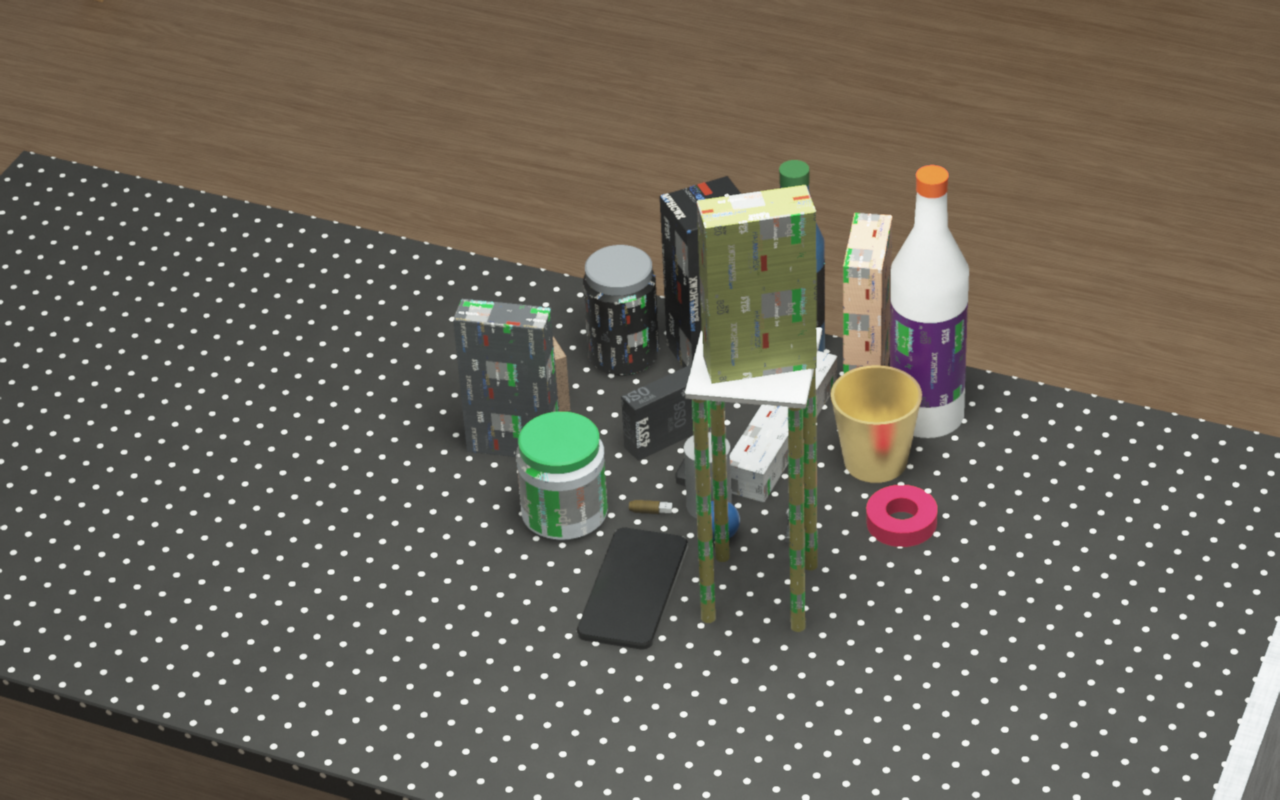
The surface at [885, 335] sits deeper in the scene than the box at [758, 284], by forty-six centimetres.
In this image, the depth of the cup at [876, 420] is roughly three hundred eight centimetres.
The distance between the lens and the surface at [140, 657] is two hundred ninety-one centimetres.
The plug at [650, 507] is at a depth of three hundred two centimetres.
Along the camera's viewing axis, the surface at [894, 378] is three hundred four centimetres out.
